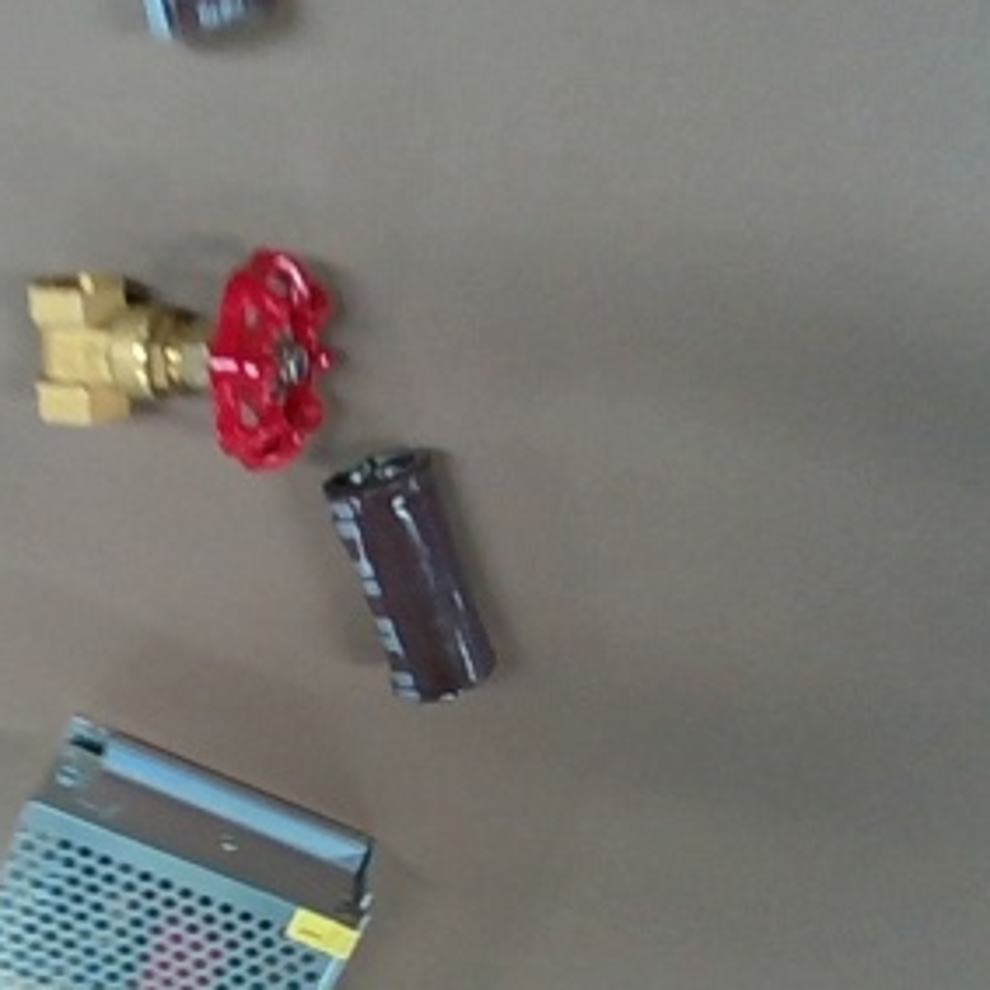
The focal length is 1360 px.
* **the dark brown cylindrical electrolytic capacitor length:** 0.066 m
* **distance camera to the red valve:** 0.312 m
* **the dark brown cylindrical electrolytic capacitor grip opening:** 0.025 m
